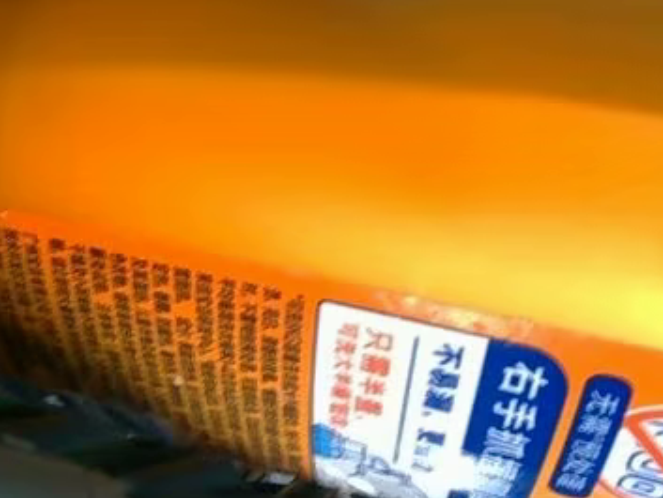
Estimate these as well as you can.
Pixel (367, 164) sits 0.083 meters from the camera.
Pixel (121, 158) appears at a camera distance of 0.086 meters.
From the viewpoint of this photo, pixel (91, 166) is 0.087 meters away.
From the lens, pixel (263, 130) is about 0.084 meters away.
From pixel (121, 158) to pixel (367, 164) it is 0.026 meters.
The Euclidean distance from pixel (91, 166) to pixel (263, 130) measures 0.019 meters.
